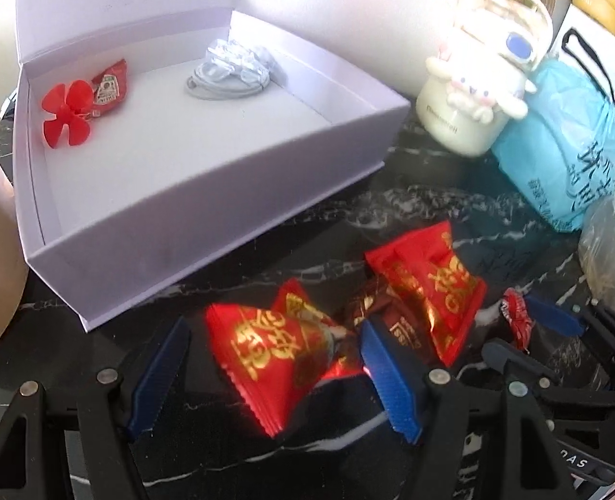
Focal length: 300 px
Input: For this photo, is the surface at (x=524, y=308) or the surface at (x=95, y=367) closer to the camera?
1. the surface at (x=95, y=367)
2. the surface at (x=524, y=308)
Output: 1.
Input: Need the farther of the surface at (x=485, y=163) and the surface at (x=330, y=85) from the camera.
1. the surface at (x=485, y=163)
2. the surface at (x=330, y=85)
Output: 1.
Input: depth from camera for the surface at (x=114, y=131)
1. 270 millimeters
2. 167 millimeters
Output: 2.
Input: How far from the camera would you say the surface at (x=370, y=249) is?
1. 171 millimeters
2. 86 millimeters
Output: 1.
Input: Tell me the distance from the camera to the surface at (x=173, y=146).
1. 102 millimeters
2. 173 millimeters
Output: 2.
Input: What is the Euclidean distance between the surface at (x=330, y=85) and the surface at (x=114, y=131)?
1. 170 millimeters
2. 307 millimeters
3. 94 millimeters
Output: 1.
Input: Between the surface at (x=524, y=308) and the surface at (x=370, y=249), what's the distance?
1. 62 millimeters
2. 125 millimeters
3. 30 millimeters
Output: 2.
